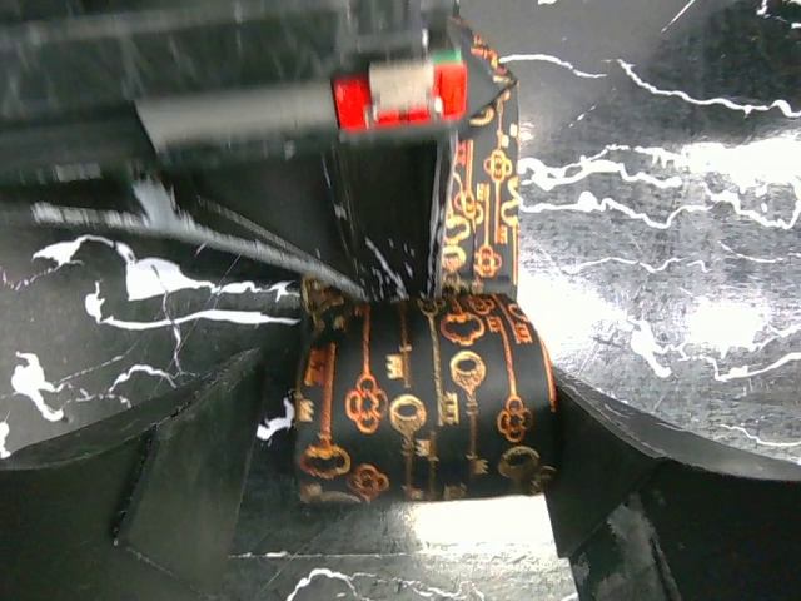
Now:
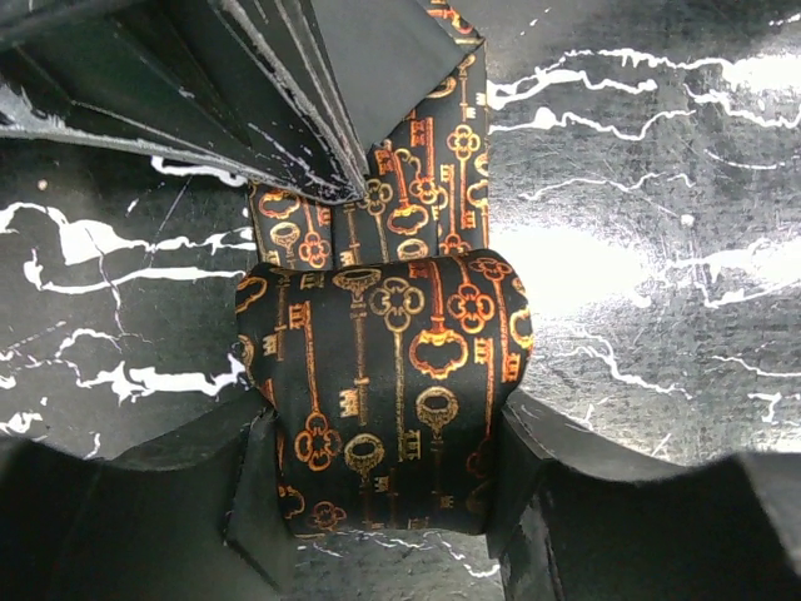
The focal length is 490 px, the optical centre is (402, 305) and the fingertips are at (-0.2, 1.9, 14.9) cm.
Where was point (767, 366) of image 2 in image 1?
[765, 436]
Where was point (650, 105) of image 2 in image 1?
[675, 199]
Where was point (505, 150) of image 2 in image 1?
[551, 227]
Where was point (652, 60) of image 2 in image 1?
[678, 160]
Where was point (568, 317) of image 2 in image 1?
[599, 382]
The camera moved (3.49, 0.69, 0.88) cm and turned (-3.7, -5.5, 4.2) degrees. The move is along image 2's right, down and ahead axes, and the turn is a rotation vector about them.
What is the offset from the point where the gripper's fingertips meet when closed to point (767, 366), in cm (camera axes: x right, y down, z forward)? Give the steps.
Match in image 1: (765, 436)
Lens distortion: small
Corrected for the turn = (765, 436) rotated by (3.7, 5.5, -4.2) degrees = (846, 382)
Parallax in x = 846 - 767 = 79 px
Pixels from centre = 846 - 402 = 444 px
Depth = (focal length * move right - pixels from centre * move ahead) / parallax = (490 * 3.49 - 444 * 0.88) / 79 = (1710.1 - 390.72) / 79 = 1319.38 / 79 = 16.7 cm
Right of the camera ≈ 12.7 cm
Down from the camera ≈ 2.1 cm
From the fingertips = (right, down, depth) - fingertips = (12.7, 2.1, 16.7) - (-0.2, 1.9, 14.9) = (12.9, 0.2, 1.8) cm
Between the fingers? no
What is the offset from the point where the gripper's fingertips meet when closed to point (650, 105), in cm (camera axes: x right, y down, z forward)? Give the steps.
Match in image 1: (675, 199)
Lens distortion: small
Corrected for the turn = (675, 199) rotated by (3.7, 5.5, -4.2) degrees = (736, 134)
Parallax in x = 736 - 650 = 86 px
Pixels from centre = 736 - 402 = 334 px
Depth = (focal length * move right - pixels from centre * move ahead) / parallax = (490 * 3.49 - 334 * 0.88) / 86 = (1710.1 - 293.92) / 86 = 1416.18 / 86 = 16.5 cm
Right of the camera ≈ 8.5 cm
Down from the camera ≈ -6.8 cm
From the fingertips = (right, down, depth) - fingertips = (8.5, -6.8, 16.5) - (-0.2, 1.9, 14.9) = (8.7, -8.7, 1.6) cm
Between the fingers? no
